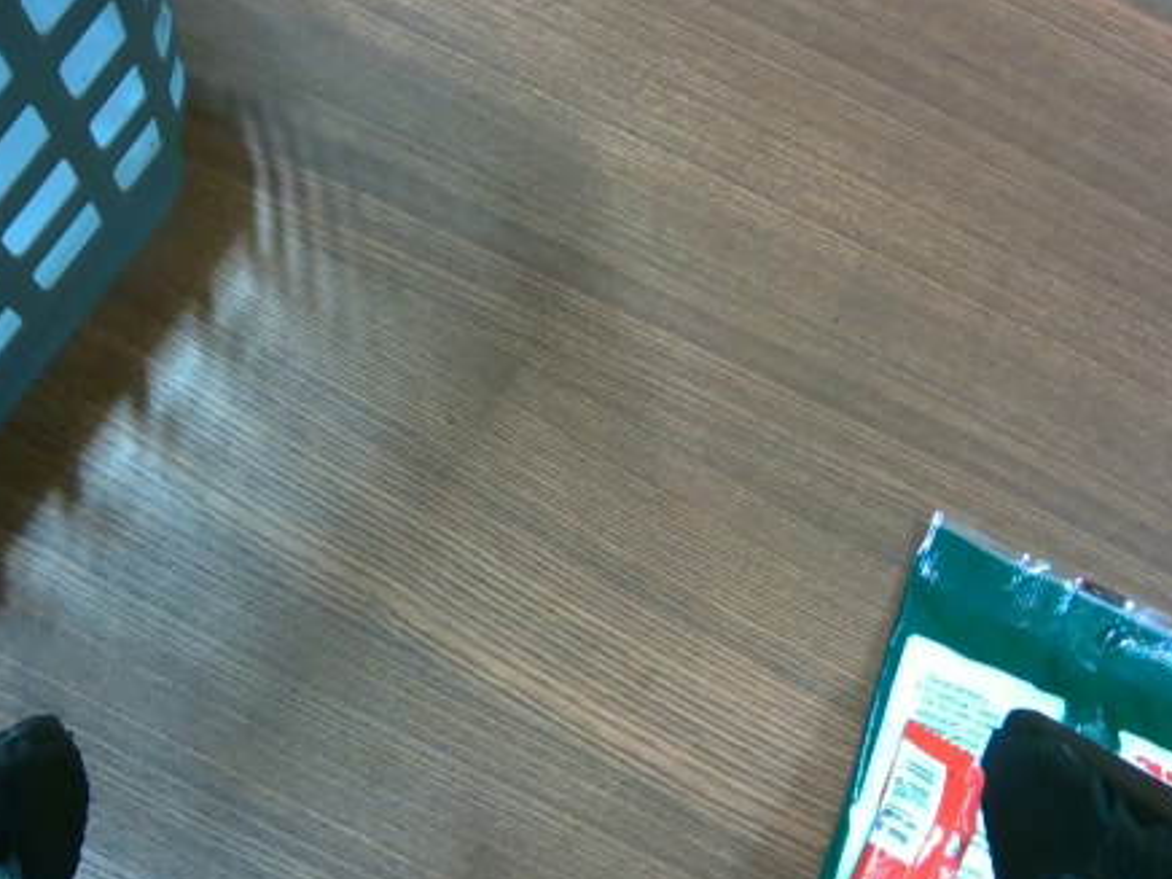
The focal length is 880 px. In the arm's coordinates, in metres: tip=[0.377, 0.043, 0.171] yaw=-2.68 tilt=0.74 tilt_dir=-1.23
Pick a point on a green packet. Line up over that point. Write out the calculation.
Green packet: at (1017, 638)
Where the gripper would land: (471, 727)
Gap right in the image: about 0.183 m
Gap up in the image: about 0.029 m
Image right, in the arm's axes = (cos(yaw), sin(yaw)) = (cos(-2.68), sin(-2.68)) = (-0.895, -0.445)
Image up, in the arm's axes = (-sin(yaw), cos(yaw)) = (0.445, -0.895)
Move = gap right * image right + gap up * image up = 0.183 * (-0.895, -0.445) + 0.029 * (0.445, -0.895) = (-0.151, -0.107) m
Goal = tip + move = (0.377, 0.043) + (-0.151, -0.107) = (0.226, -0.064) m
Length of the move = sqrt((-0.151)^2 + (-0.107)^2) = 0.185 m
Lined up before the move (within 0.02 m)? 0.185 >= 0.02, so no
